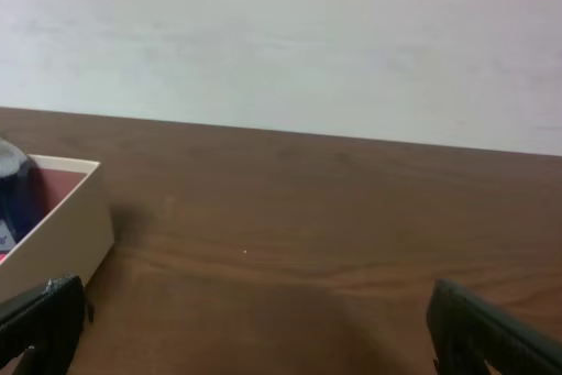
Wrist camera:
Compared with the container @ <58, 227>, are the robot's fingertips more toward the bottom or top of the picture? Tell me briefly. The robot's fingertips are closer to the bottom edge than the container @ <58, 227>.
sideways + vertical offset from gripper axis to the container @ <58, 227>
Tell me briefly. It's 0.139 m left and 0.068 m down.
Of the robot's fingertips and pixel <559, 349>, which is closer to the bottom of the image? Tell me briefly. Pixel <559, 349> is nearer the bottom of the image than the robot's fingertips.
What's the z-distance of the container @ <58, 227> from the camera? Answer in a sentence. Seen from the camera, the container @ <58, 227> lies at a depth of 0.254 m.
